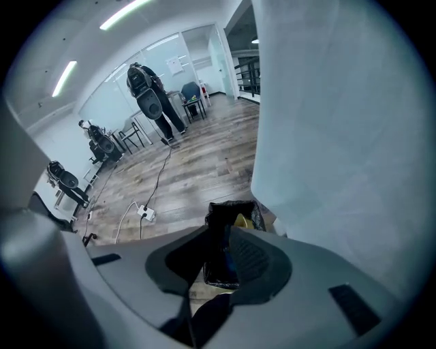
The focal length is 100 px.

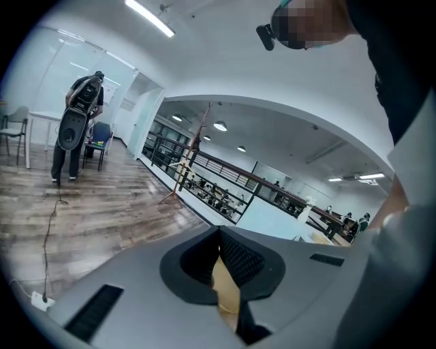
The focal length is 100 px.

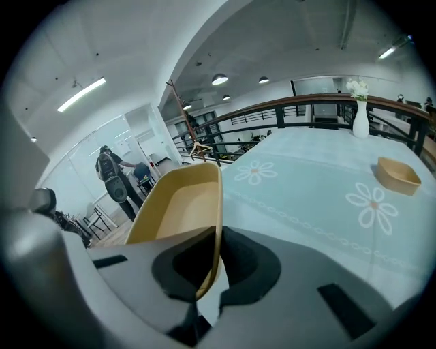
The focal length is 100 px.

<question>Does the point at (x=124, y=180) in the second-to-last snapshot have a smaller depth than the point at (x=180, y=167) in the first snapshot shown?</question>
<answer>Nope</answer>
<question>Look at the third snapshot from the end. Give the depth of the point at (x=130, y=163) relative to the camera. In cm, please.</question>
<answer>173</answer>
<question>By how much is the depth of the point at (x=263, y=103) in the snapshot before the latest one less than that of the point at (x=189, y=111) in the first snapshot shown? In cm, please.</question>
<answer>88</answer>
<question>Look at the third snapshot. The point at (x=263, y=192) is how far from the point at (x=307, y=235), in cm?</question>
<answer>15</answer>
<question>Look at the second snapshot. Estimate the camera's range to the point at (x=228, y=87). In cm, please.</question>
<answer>160</answer>
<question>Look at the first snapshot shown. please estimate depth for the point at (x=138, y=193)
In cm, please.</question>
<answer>101</answer>
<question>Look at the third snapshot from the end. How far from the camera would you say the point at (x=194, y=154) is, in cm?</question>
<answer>117</answer>
